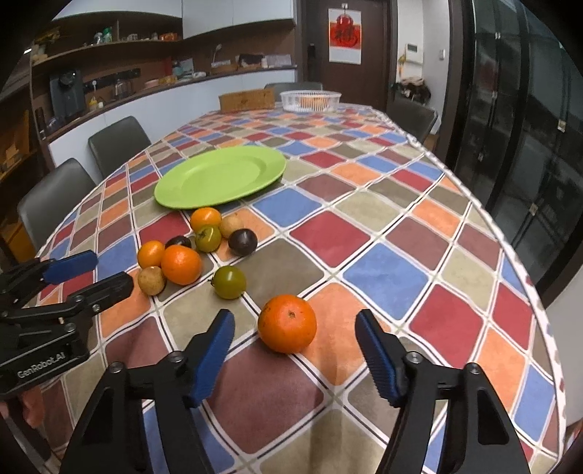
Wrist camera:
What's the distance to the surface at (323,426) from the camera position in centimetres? about 11.2 centimetres
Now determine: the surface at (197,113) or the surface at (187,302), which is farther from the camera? the surface at (197,113)
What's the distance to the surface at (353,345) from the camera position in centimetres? about 15.4 centimetres
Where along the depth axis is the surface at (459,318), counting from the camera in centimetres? about 15.9 centimetres
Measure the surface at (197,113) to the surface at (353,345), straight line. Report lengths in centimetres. about 219.6 centimetres
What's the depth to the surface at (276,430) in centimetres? about 11.1 centimetres
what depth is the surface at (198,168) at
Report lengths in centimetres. about 37.4 centimetres
